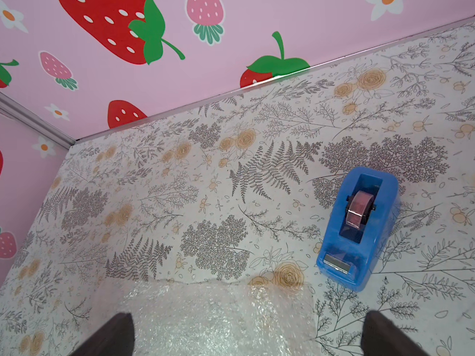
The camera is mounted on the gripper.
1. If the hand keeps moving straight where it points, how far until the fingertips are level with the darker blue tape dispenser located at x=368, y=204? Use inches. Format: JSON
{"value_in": 6.0}
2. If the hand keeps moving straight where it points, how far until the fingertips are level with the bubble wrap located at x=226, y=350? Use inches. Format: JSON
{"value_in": 4.9}
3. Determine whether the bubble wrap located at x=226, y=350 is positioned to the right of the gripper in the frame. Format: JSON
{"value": false}
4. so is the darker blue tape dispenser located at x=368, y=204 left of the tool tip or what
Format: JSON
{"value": false}
